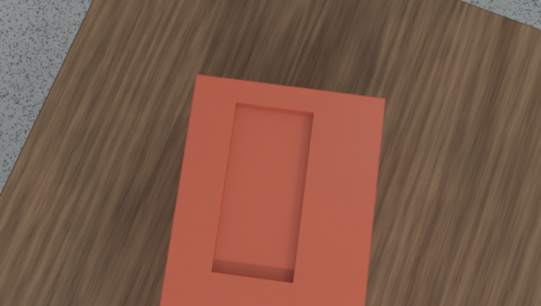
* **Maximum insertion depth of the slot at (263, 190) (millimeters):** 4 mm
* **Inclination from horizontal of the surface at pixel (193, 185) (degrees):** 0°
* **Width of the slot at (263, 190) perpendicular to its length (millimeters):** 35 mm
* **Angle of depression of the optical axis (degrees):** 81°
